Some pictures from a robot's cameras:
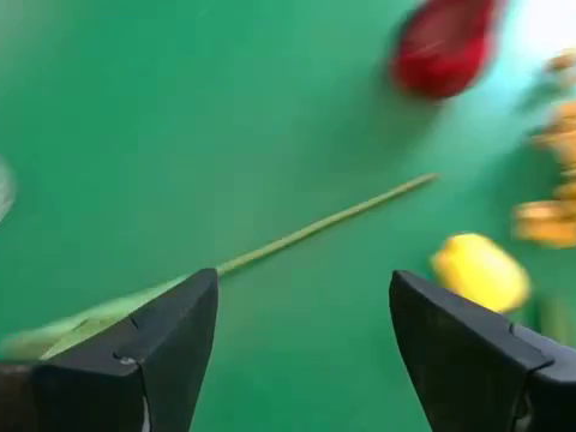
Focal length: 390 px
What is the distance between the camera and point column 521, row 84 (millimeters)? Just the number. 325
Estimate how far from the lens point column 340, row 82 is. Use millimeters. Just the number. 298
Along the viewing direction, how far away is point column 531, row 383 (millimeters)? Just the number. 53
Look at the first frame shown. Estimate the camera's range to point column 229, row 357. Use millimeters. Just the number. 217
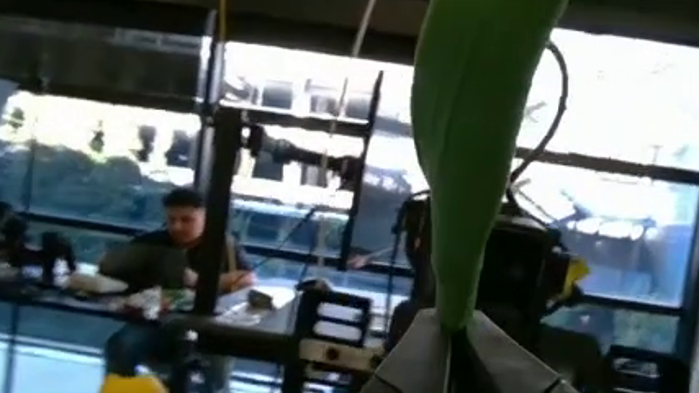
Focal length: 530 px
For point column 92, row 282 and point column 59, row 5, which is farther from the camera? point column 59, row 5
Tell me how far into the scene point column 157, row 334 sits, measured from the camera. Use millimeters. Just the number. 2400
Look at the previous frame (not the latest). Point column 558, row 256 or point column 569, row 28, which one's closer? point column 558, row 256
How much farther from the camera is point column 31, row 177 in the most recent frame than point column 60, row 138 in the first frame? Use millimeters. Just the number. 3284
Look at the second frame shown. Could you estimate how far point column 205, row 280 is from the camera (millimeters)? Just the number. 1055
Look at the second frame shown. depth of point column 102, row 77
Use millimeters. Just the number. 3463
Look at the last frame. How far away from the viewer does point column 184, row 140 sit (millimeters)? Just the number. 3414
